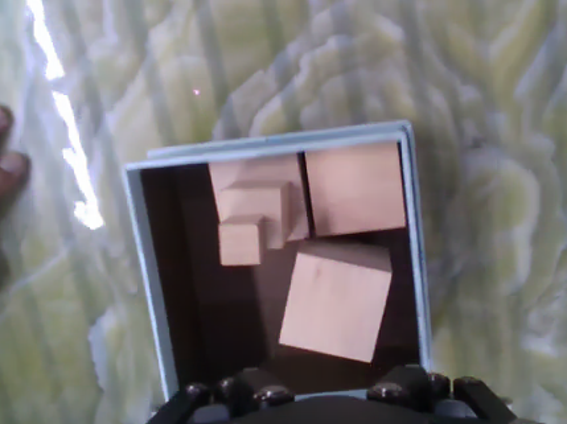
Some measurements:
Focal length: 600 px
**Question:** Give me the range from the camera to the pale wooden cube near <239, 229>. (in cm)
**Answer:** ~28 cm.

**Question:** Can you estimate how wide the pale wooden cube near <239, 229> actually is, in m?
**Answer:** ~0.02 m.

